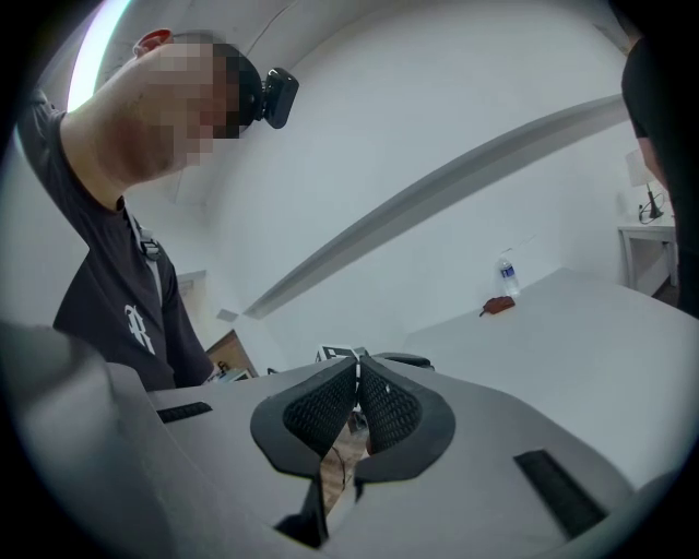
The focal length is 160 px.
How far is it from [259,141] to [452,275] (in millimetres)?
1560

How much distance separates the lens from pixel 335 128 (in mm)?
668

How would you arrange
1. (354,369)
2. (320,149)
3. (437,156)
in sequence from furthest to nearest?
(320,149)
(437,156)
(354,369)

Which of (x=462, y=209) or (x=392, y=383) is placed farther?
(x=462, y=209)

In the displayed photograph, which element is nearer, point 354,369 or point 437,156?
point 354,369

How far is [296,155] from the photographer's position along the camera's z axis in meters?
0.81

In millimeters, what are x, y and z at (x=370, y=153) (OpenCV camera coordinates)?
(87, -555, 631)

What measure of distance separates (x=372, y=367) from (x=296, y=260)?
946 mm

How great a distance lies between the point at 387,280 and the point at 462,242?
0.42m

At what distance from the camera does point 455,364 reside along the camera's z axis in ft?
1.58

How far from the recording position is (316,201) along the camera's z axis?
31.95 inches

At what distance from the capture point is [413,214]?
73.3 cm

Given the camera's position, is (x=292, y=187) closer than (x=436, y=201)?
No

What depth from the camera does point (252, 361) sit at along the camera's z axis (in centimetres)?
183.9

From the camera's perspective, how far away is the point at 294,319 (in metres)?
1.27

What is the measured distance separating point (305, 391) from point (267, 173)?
128.7 centimetres

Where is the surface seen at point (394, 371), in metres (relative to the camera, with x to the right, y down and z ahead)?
(0.025, 0.053, 0.084)

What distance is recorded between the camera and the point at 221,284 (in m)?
1.43

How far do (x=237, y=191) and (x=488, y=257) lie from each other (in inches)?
70.41

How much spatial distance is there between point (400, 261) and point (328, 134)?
0.77 meters

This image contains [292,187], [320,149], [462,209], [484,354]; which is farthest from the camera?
[292,187]

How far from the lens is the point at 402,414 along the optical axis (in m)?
0.06

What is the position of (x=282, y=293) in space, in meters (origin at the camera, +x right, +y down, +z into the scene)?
(-0.548, 0.124, 1.251)
